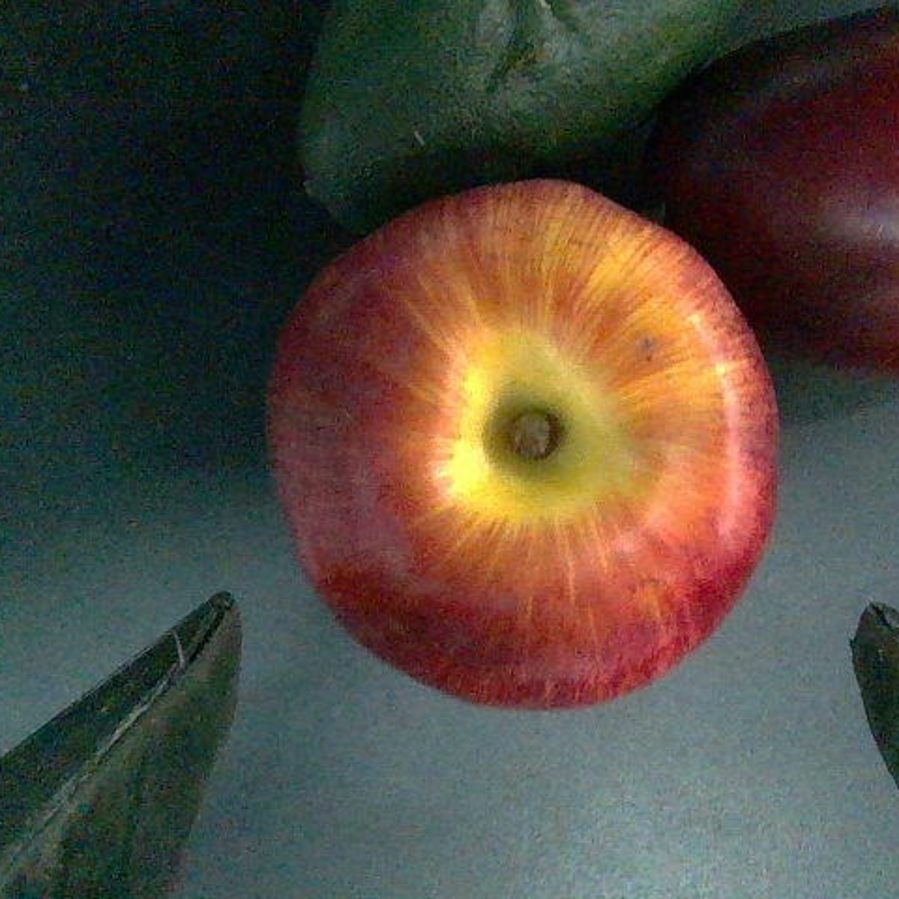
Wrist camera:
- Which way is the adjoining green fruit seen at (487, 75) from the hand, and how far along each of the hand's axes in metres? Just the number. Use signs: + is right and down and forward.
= (-0.008, -0.063, 0.054)
